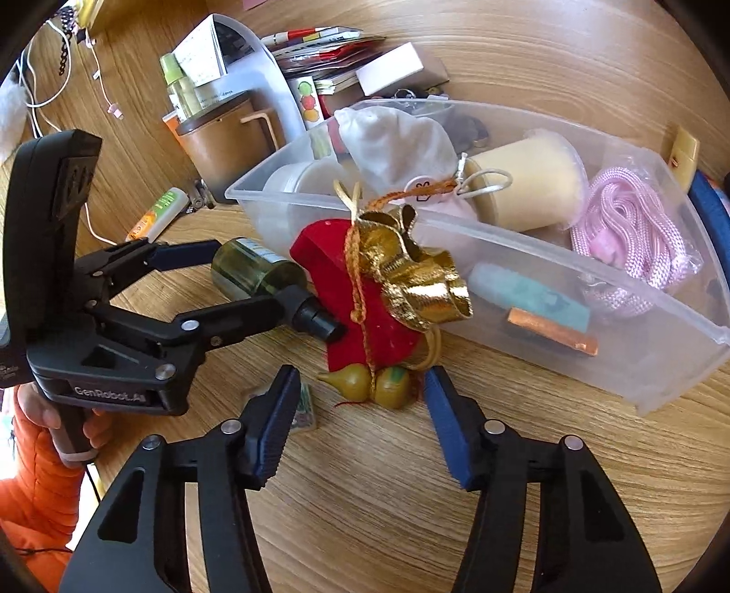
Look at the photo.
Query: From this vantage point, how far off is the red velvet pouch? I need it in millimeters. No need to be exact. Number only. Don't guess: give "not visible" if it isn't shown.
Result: 98
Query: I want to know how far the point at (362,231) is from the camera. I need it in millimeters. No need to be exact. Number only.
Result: 89
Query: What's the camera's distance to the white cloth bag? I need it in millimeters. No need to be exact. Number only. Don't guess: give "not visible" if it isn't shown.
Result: 124
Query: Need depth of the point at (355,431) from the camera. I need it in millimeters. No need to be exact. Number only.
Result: 122
